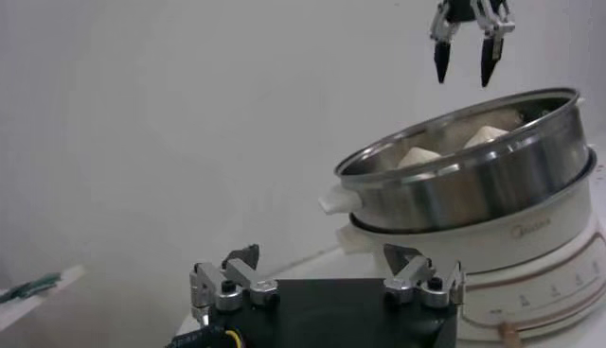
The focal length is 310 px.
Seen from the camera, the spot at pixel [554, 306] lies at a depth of 30.0 centimeters.
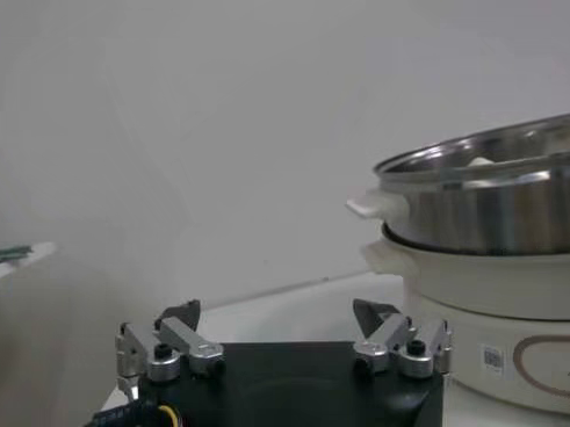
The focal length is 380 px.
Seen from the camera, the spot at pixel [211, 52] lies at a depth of 65.4 centimeters.
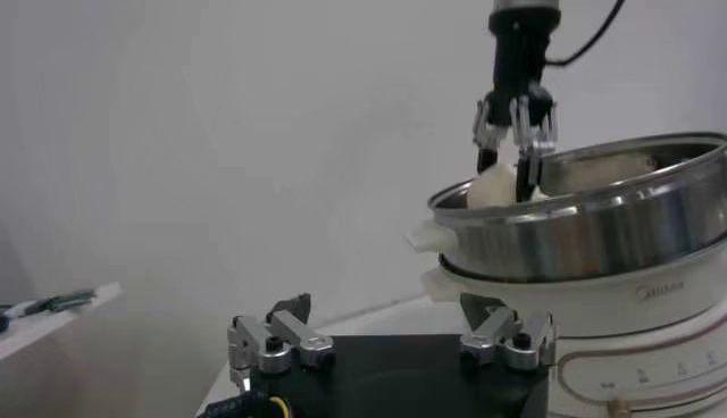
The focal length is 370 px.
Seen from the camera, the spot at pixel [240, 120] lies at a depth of 68.2 centimeters.
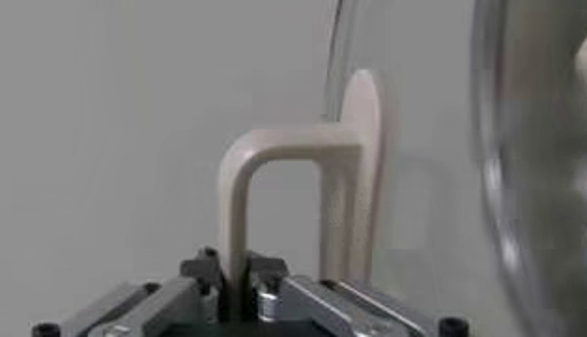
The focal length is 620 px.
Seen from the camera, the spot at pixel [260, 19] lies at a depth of 51.1 centimeters.
